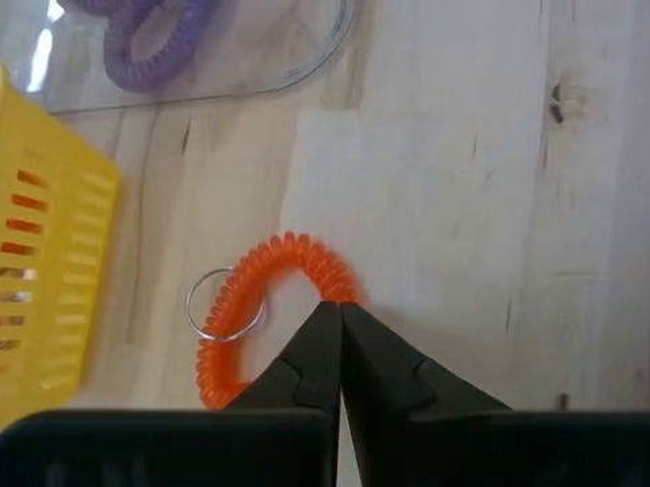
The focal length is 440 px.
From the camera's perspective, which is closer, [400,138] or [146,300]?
[400,138]

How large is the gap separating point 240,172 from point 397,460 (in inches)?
4.24

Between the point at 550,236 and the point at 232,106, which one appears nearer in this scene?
the point at 550,236

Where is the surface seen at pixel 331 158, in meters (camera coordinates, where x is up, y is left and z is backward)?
(0.026, -0.002, -0.135)

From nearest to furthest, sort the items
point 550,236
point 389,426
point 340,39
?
1. point 389,426
2. point 550,236
3. point 340,39

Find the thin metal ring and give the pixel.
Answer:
(225,300)

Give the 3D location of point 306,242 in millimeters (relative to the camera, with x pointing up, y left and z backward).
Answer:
(0, 6, -129)

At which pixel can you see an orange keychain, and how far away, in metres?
(270, 305), 0.133 metres

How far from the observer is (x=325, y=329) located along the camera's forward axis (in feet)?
0.289

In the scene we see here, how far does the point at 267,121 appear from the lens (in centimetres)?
14.7

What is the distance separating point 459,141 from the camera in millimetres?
122

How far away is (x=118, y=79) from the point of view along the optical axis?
6.52 inches

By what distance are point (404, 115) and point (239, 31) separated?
0.073 meters

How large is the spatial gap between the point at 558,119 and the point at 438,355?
67 mm

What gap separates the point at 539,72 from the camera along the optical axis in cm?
11.7

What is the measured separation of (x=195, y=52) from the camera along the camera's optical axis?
0.162 meters

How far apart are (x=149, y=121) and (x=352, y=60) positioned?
82mm

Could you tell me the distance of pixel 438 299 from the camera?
0.117m

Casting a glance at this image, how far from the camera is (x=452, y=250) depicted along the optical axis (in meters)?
0.118
